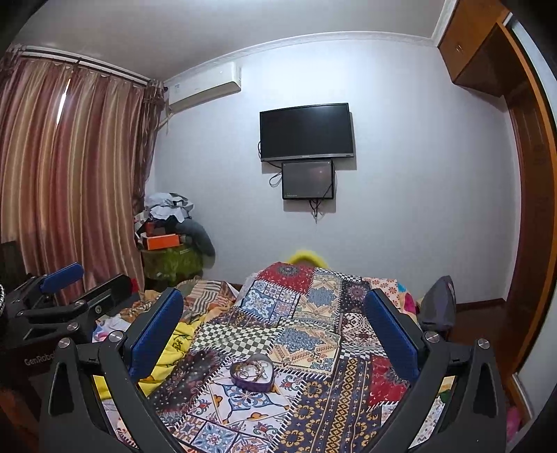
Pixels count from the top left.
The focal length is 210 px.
Is it the surface at (375, 163) or the patchwork bedspread located at (306, 335) that's farther from the camera?
The surface at (375, 163).

is the camera less than 0.6 m away from the surface at (451, 233)
No.

Answer this for the image: the surface at (287, 102) closer to the camera than the surface at (217, 214)?
Yes.

Please give distance of the patchwork bedspread located at (306, 335) from the surface at (451, 233).
1.53 m.

what is distance of the surface at (187, 221) to the camera
1.79 m.

What's the as-the-crow-flies distance from the surface at (375, 163) to the surface at (187, 221)?
1.61 m.

Looking at this photo, what's the depth of the surface at (339, 243)?
1.62 m.

what depth is the surface at (184, 273) at
1.76 m.

